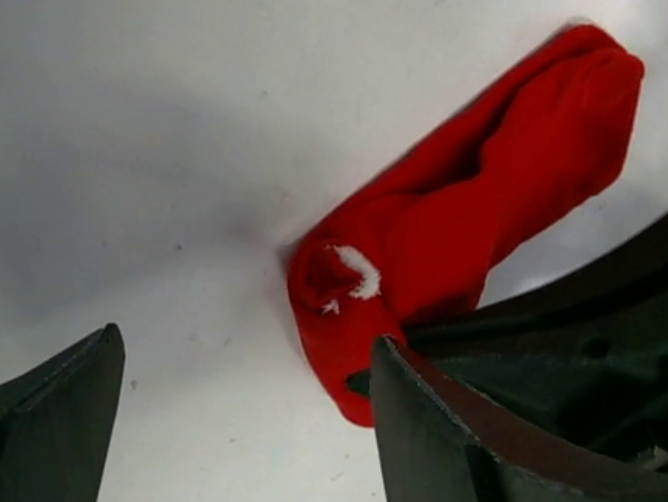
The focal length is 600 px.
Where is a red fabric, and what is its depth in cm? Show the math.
Position in the image: (539, 142)
Endpoints: (310, 359), (619, 46)
Apparent span = √((619 − 310)² + (359 − 46)²) = 440 px
Real span ≈ 15.2 cm
Distance from the camera = focal length × real span / apparent span = 600 × 15.2 / 440 = 20.7 cm
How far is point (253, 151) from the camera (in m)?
0.168
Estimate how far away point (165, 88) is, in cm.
14.5
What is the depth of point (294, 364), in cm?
23.3
